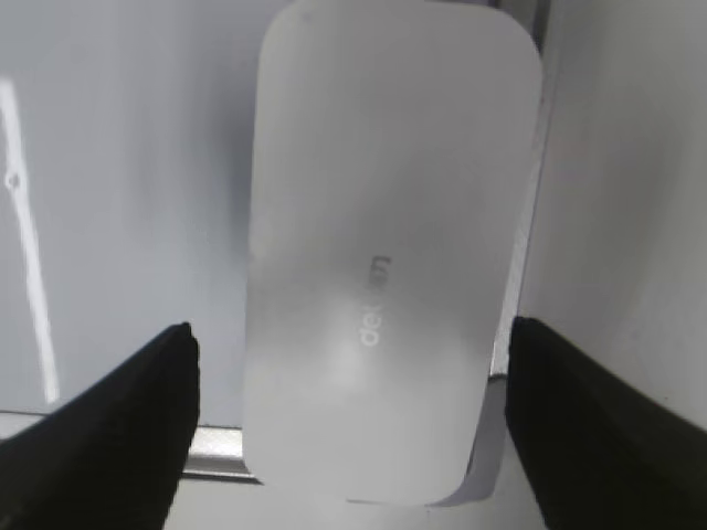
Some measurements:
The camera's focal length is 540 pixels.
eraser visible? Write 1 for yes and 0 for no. 1
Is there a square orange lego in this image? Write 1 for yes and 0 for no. 0
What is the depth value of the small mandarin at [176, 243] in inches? can't see any small mandarin
